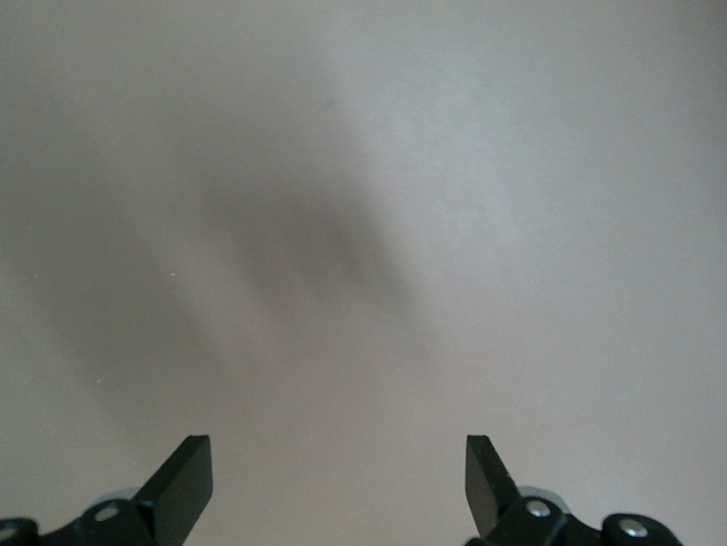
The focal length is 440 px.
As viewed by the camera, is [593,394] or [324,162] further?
[593,394]

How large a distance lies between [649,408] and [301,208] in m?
0.340

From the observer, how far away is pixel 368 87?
1.044 ft

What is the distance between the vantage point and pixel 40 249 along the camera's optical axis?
359 millimetres

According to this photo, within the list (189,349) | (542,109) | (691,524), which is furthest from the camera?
(691,524)

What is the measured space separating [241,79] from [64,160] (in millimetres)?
155

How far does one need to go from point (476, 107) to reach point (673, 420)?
315 mm

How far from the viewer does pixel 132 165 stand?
13.33 inches

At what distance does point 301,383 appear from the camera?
381mm

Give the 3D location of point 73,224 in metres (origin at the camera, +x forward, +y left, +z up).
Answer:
(0.352, 0.237, 0.043)

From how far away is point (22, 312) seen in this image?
1.227 ft

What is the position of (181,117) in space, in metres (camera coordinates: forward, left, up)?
(0.328, 0.139, 0.120)

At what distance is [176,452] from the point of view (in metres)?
0.137

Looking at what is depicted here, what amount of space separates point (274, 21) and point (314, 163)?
0.332 ft

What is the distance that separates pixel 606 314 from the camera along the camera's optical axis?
14.00 inches

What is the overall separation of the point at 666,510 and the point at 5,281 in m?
0.618

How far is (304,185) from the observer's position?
0.338 metres

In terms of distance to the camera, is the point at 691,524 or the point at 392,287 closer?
the point at 392,287

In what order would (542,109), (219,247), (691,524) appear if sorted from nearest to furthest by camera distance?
(542,109) < (219,247) < (691,524)

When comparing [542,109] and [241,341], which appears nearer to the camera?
[542,109]

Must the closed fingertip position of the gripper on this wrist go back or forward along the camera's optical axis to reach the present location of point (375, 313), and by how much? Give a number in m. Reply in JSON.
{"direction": "forward", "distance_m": 0.198}

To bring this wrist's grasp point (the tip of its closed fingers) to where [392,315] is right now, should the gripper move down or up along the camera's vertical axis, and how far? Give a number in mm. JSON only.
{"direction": "up", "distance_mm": 31}

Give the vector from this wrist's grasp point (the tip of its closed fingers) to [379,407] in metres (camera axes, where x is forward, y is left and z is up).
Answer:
(0.221, -0.022, -0.051)

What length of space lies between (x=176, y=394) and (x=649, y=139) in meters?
0.433

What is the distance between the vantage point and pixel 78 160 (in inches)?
13.35

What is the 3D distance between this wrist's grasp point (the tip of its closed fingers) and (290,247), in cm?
21.2

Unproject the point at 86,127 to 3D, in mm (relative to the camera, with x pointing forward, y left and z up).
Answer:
(333, 214, 114)
